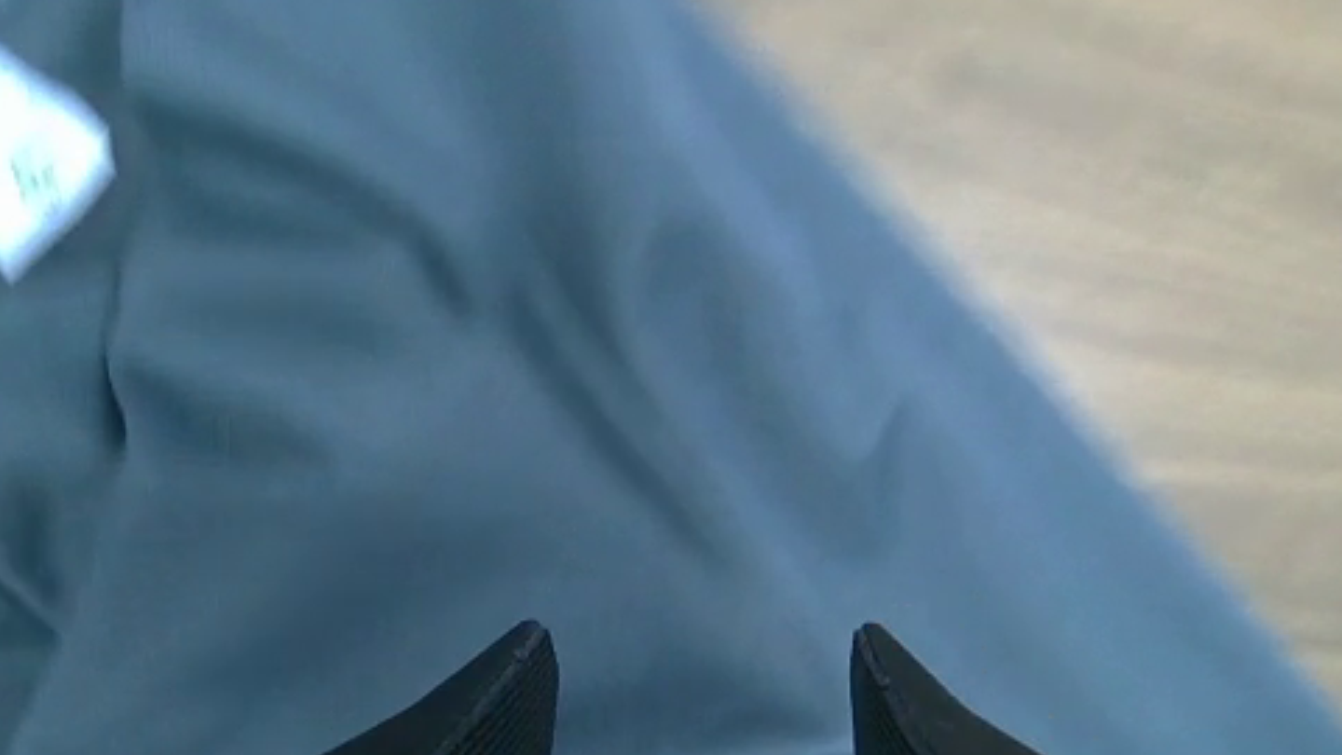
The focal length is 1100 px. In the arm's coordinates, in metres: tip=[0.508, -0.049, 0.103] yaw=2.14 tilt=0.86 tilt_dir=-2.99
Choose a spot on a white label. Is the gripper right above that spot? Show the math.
White label: pixel (4, 152)
Where the gripper would land: (544, 561)
Offset right in the picture: about -0.087 m
Offset up in the picture: about 0.074 m
Picture right, in the arm's axes = (cos(yaw), sin(yaw)) = (cos(2.14), sin(2.14)) = (-0.539, 0.842)
Picture up, in the arm's axes = (-sin(yaw), cos(yaw)) = (-0.842, -0.539)
Move = offset right * picture right + offset up * picture up = -0.087 * (-0.539, 0.842) + 0.074 * (-0.842, -0.539) = (-0.015, -0.113) m
New position = tip + move = (0.508, -0.049) + (-0.015, -0.113) = (0.493, -0.162) m
Distance to move = sqrt((-0.015)^2 + (-0.113)^2) = 0.114 m
Lined up (within 0.02 m)? 0.114 >= 0.02, so no
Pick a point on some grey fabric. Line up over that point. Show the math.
Grey fabric: pixel (471, 314)
Where the gripper would land: (544, 561)
Offset right in the picture: about -0.014 m
Offset up in the picture: about 0.049 m
Picture right, in the arm's axes = (cos(yaw), sin(yaw)) = (cos(2.14), sin(2.14)) = (-0.539, 0.842)
Picture up, in the arm's axes = (-sin(yaw), cos(yaw)) = (-0.842, -0.539)
Move = offset right * picture right + offset up * picture up = -0.014 * (-0.539, 0.842) + 0.049 * (-0.842, -0.539) = (-0.034, -0.038) m
New position = tip + move = (0.508, -0.049) + (-0.034, -0.038) = (0.474, -0.087) m
Distance to move = sqrt((-0.034)^2 + (-0.038)^2) = 0.051 m
Lined up before moving (within 0.02 m)? 0.051 >= 0.02, so no
